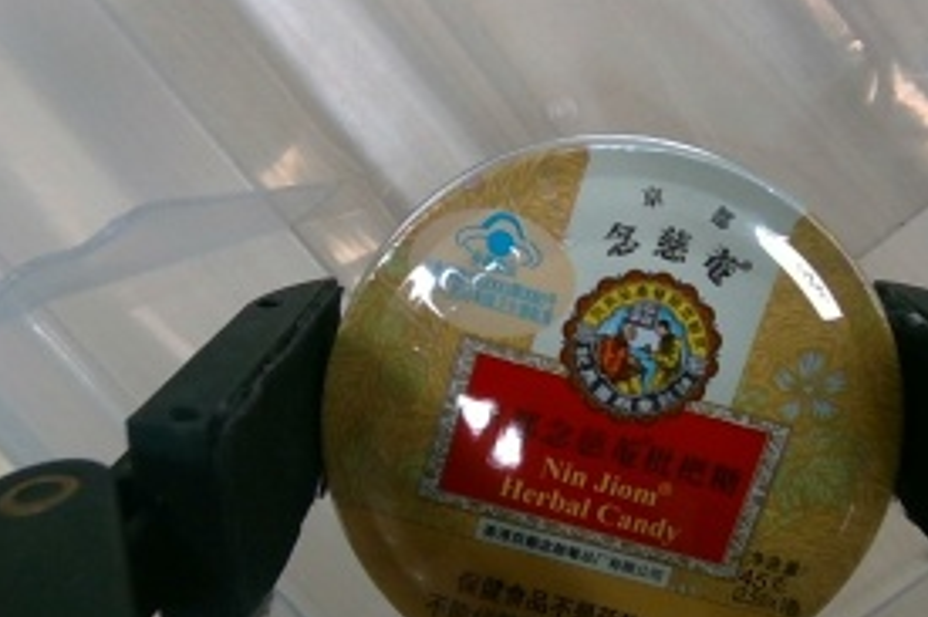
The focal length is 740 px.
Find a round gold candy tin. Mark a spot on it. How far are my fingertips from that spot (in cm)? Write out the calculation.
Where the fingertips would meet: at (596, 322), depth ≈ 11.2 cm
Round gold candy tin: at (612, 423), depth ≈ 8.3 cm
Forward = object depth − fingertip depth = 8.3 − 11.2 = -2.9 cm
Right of the fingertips ≈ -0.1 cm
Down from the fingertips ≈ 1.0 cm
Total distance = √(forward² + right² + down²) = √((-2.9)² + (-0.1)² + 1.0²) = 3.1 cm
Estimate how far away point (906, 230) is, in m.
0.18
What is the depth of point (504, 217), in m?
0.08
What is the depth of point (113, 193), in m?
0.17
